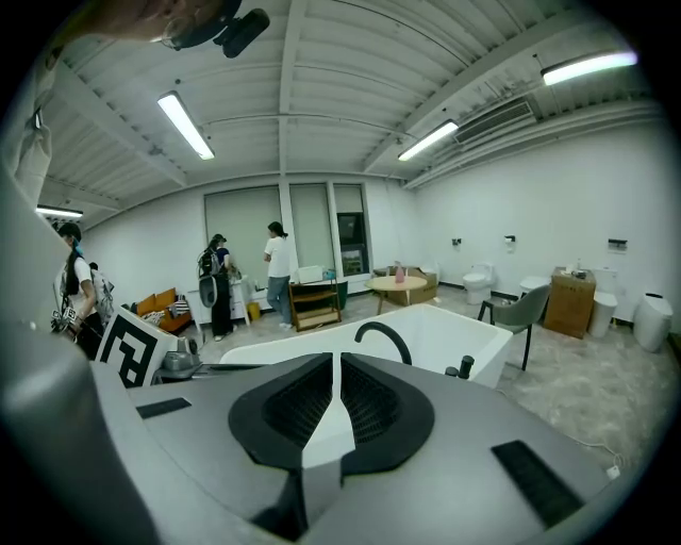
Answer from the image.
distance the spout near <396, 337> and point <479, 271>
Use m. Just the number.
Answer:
2.95
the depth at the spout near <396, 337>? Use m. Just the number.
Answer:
0.38
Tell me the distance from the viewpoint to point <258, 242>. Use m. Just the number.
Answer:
2.87
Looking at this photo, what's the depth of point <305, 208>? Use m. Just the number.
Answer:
3.08
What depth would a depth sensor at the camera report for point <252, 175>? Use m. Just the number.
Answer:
2.44
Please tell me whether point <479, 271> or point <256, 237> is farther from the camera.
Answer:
point <256, 237>
